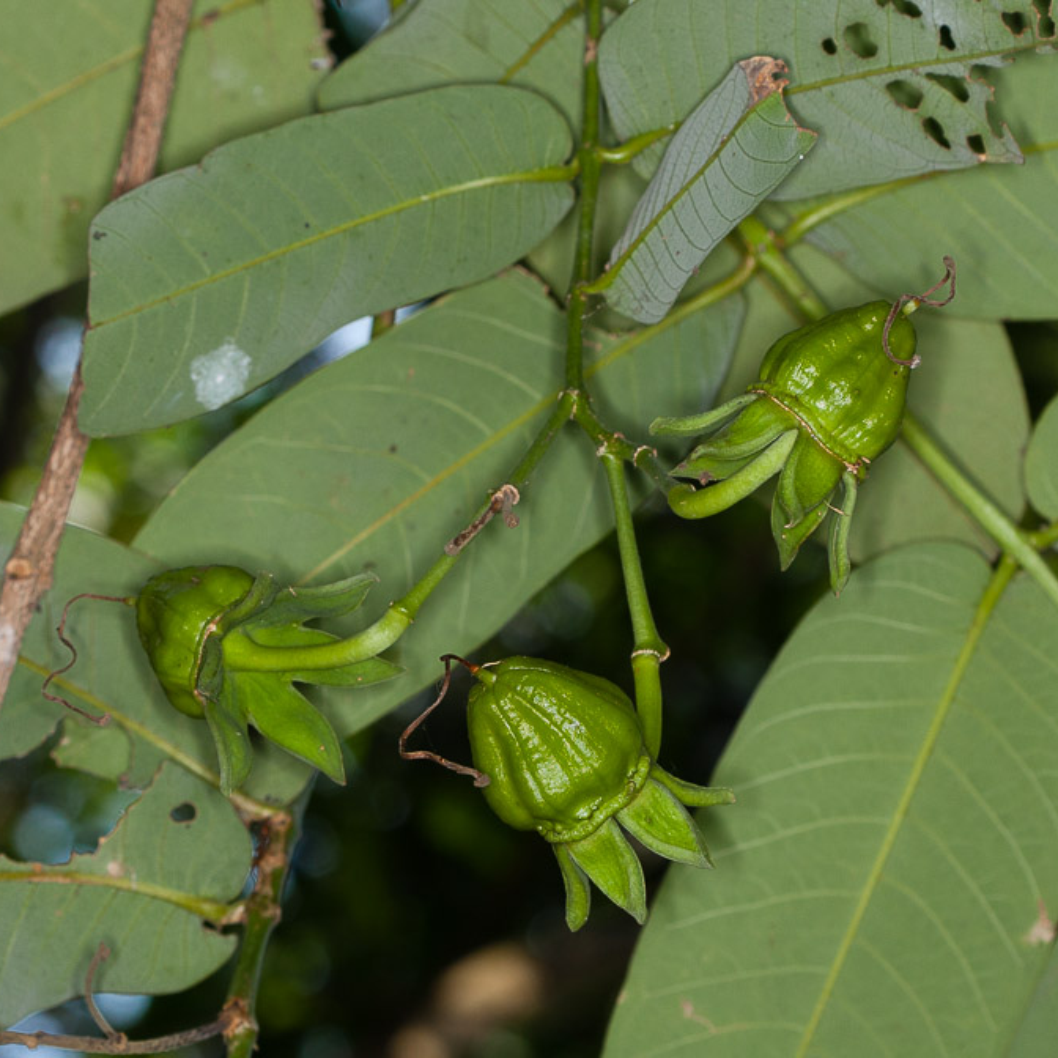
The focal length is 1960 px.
How far apart, point to point, are the green fruit capsule at pixel (806, 422) and the insect-eaten leaf at pixel (704, 186)?
Answer: Approximately 2.9 cm.
Could you work out the distance between point (247, 654) and the unripe seed pod at pixel (553, 747)?
Answer: Approximately 3.9 cm.
Okay, point (285, 462) versus the insect-eaten leaf at pixel (704, 186): which one's closer to the camera?
Answer: The insect-eaten leaf at pixel (704, 186).
How far away from the viewer does the unripe seed pod at pixel (553, 747) sit?
Answer: Approximately 21.3 cm.
Where along the depth axis is the green fruit capsule at pixel (806, 422), counting from the camera?
Answer: Approximately 22.0 cm.
Need depth of point (287, 617) from the camera.
Answer: Approximately 23.0 cm.
